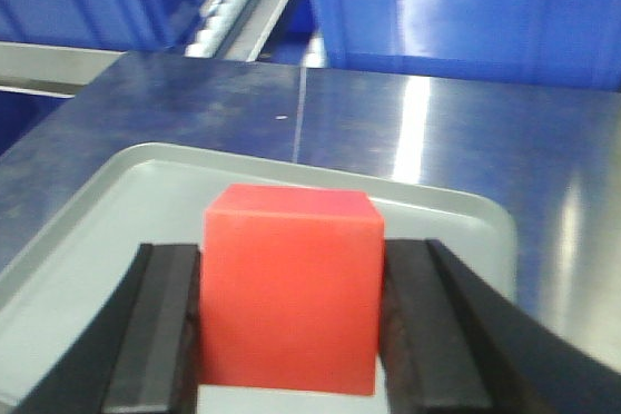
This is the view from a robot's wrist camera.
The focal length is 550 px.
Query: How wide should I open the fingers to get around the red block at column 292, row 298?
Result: approximately 3.5 cm
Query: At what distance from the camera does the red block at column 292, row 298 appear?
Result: approximately 10.6 cm
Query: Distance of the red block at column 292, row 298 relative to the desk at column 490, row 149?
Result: approximately 40.8 cm
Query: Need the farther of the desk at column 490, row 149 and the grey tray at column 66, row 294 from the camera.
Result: the desk
